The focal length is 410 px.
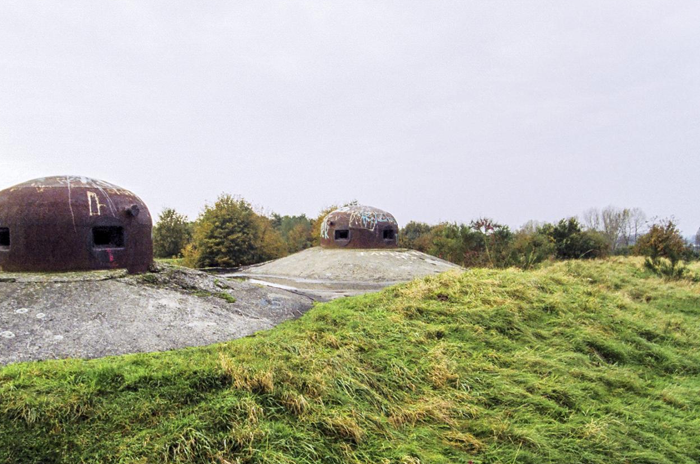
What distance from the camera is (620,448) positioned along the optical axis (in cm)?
418

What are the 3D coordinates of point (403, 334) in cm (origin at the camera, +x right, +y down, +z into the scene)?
(79, 161, 640)

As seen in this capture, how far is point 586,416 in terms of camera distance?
4.74 metres

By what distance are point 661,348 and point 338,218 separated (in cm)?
1552

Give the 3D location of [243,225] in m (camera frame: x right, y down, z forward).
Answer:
(-6.85, -0.36, 24.89)

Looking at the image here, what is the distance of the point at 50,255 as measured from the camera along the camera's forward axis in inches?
298

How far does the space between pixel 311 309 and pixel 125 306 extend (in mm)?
4125

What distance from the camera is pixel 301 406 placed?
3867mm

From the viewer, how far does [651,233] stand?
2473 cm

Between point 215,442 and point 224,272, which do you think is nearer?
point 215,442

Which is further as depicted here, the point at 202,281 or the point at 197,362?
the point at 202,281

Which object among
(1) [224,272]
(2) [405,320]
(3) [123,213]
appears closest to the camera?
(2) [405,320]

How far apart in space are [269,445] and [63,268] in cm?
689

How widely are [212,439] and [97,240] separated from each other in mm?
6729

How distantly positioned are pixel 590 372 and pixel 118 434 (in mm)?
5792

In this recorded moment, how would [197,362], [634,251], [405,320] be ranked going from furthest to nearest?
[634,251] > [405,320] > [197,362]

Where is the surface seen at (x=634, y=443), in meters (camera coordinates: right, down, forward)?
(2.75, 2.10, 4.26)

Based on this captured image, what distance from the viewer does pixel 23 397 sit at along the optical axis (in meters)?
3.25

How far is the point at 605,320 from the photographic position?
7986 millimetres

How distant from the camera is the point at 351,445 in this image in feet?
11.8

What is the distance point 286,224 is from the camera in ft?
166

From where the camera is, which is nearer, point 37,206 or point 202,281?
point 37,206

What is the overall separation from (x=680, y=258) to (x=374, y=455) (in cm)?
2387
